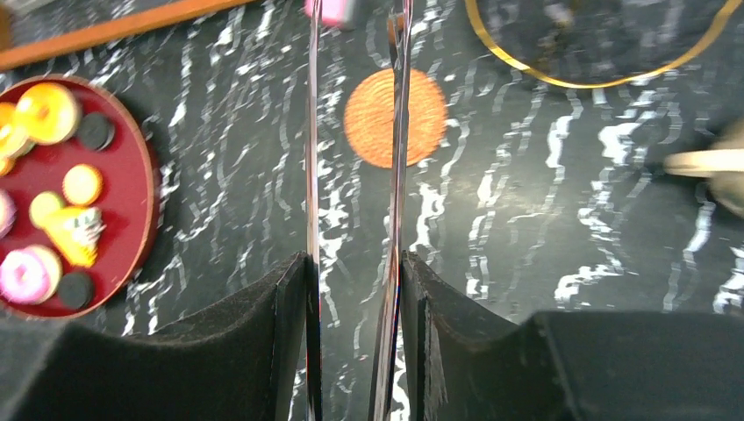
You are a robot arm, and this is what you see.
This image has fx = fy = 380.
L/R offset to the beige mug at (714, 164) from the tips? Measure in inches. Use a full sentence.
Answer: The side-to-side move that centers the gripper on the beige mug at (714, 164) is 10.5in to the right.
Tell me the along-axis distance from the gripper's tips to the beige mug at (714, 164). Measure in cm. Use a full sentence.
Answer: Along the gripper's pointing direction, the beige mug at (714, 164) lies ahead of the fingertips by 12.6cm.
